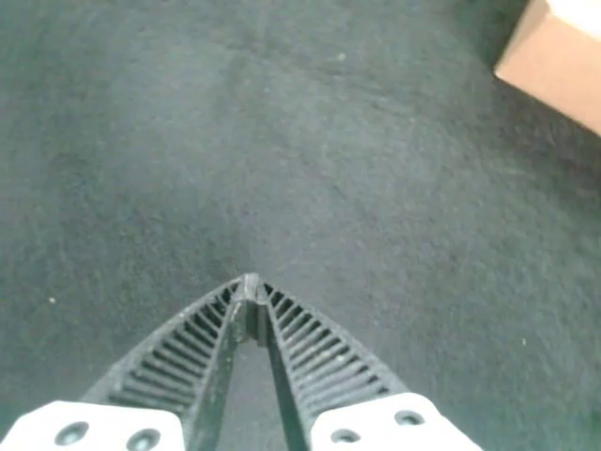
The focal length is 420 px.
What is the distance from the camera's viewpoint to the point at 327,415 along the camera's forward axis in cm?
7.6

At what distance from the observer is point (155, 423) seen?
0.07 meters

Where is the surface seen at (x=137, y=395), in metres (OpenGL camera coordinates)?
(-0.031, -0.032, -0.081)

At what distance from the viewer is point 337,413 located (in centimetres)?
7.6

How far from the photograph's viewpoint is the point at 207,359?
0.09m

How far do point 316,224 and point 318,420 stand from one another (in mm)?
127

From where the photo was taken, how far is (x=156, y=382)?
0.08 m

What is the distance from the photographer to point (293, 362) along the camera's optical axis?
91 mm

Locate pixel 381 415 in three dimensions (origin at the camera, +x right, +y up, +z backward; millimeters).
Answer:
(14, -34, -76)

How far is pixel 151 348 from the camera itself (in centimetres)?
9.1

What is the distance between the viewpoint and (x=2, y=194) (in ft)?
0.64

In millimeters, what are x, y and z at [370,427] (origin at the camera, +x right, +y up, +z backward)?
(12, -35, -73)

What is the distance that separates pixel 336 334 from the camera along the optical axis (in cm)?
9.6
